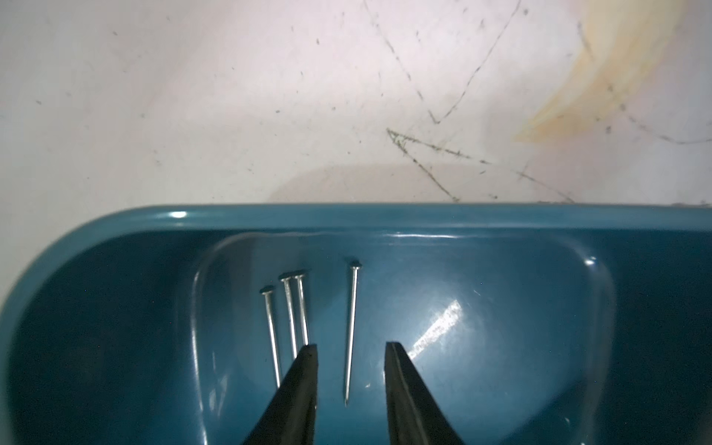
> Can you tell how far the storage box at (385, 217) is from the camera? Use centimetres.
6.0
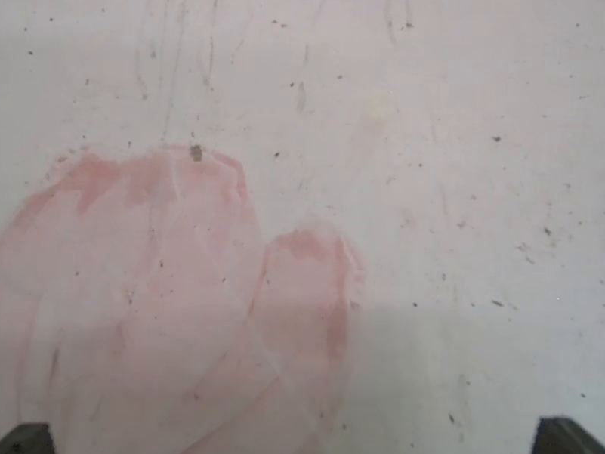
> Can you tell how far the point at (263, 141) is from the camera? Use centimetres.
17.4
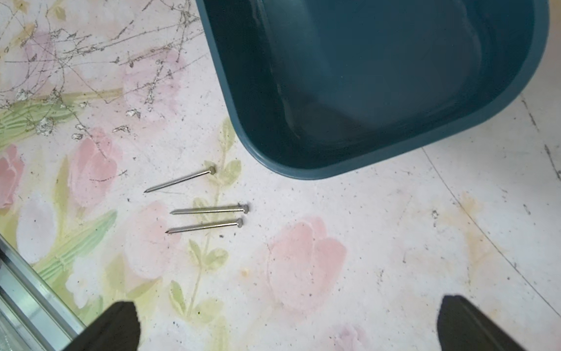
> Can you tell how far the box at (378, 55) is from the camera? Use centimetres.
22.0
